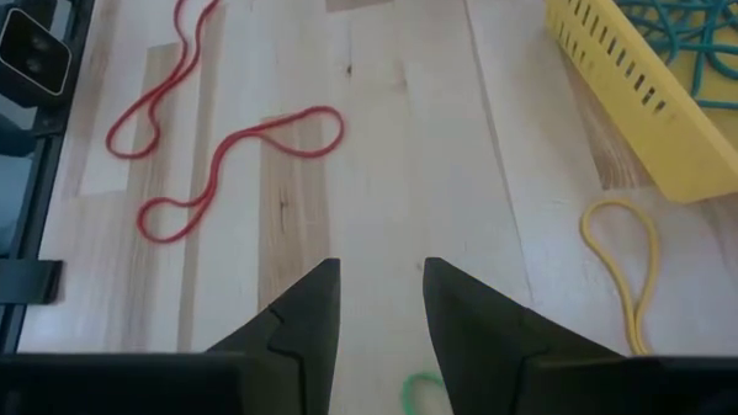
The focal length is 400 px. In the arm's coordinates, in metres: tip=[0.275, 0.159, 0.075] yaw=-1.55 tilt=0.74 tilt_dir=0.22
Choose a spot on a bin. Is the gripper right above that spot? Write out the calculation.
Bin: pixel (640, 91)
Where the gripper would land: (402, 310)
Gap right in the image ~ 0.106 m
Gap up in the image ~ 0.083 m
Image right, in the arm's axes = (cos(yaw), sin(yaw)) = (cos(-1.55), sin(-1.55)) = (0.021, -1.000)
Image up, in the arm's axes = (-sin(yaw), cos(yaw)) = (1.000, 0.021)
Move = gap right * image right + gap up * image up = 0.106 * (0.021, -1.000) + 0.083 * (1.000, 0.021) = (0.085, -0.104) m
Goal = tip + move = (0.275, 0.159) + (0.085, -0.104) = (0.360, 0.055) m
Distance to move = sqrt(0.085**2 + (-0.104)**2) = 0.134 m
Lined up (within 0.02 m)? 0.134 >= 0.02, so no
